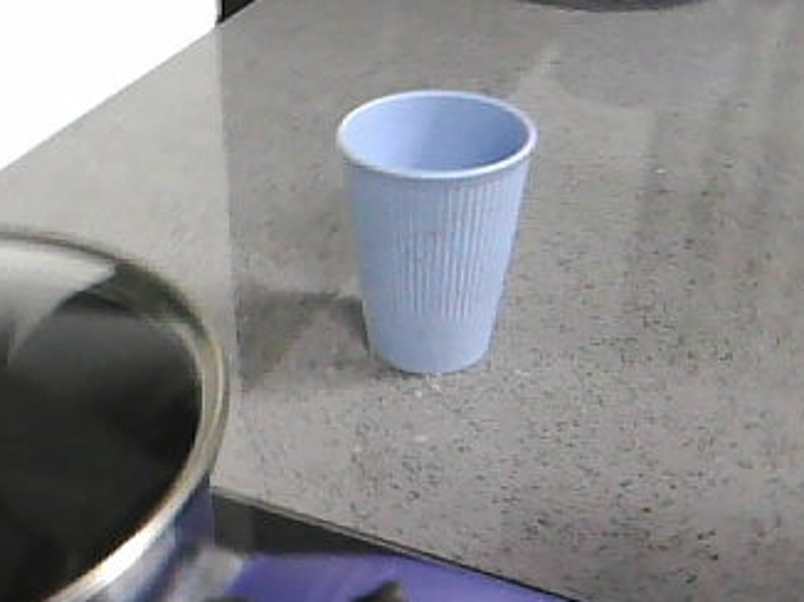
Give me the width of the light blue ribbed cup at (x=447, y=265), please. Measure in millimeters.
Around 68 mm
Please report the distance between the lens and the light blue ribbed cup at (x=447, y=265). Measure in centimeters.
Around 51.0 cm
